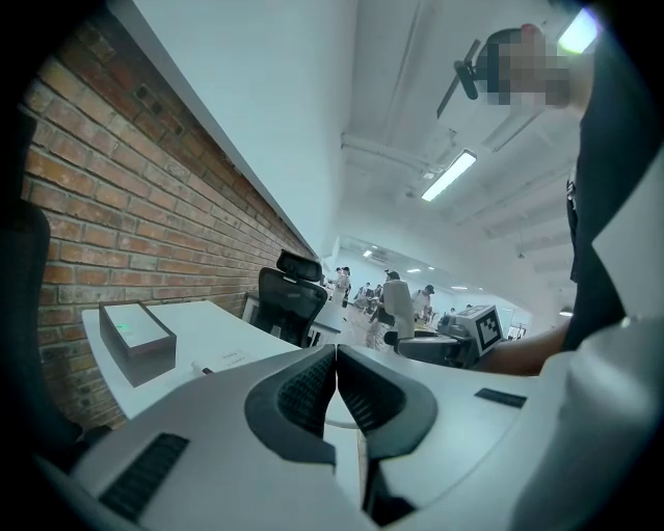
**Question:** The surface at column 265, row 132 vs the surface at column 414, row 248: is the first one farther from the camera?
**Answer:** No

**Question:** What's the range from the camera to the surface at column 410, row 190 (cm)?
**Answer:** 255.8 centimeters

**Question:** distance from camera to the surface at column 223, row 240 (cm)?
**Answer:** 78.2 centimeters

